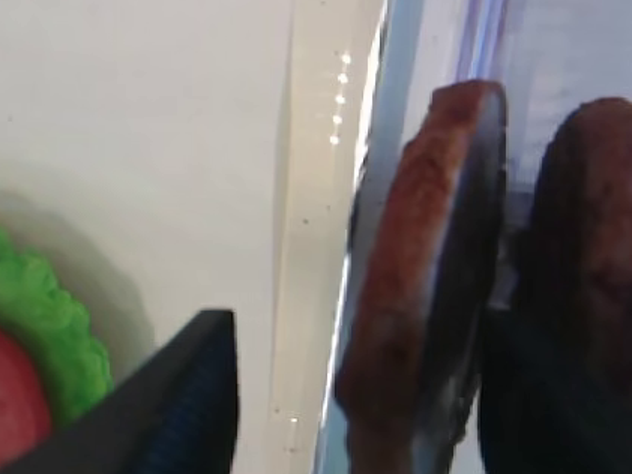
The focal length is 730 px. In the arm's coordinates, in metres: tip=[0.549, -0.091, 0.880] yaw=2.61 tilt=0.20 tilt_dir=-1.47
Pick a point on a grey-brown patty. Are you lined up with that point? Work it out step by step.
Grey-brown patty: pixel (422, 306)
Going straight down, the gripper lands at: (357, 356)
Error right in the picture ~ 0.011 m
Error up in the picture ~ 0.010 m
Picture right, in the arm's axes = (cos(yaw), sin(yaw)) = (cos(2.61), sin(2.61)) = (-0.862, 0.507)
Picture up, in the arm's axes = (-sin(yaw), cos(yaw)) = (-0.507, -0.862)
Move = error right * picture right + error up * picture up = 0.011 * (-0.862, 0.507) + 0.010 * (-0.507, -0.862) = (-0.015, -0.003) m
New position = tip + move = (0.549, -0.091) + (-0.015, -0.003) = (0.534, -0.094) m
Distance to move = sqrt((-0.015)**2 + (-0.003)**2) = 0.015 m
Lined up (within 0.02 m)? 0.015 < 0.02, so yes
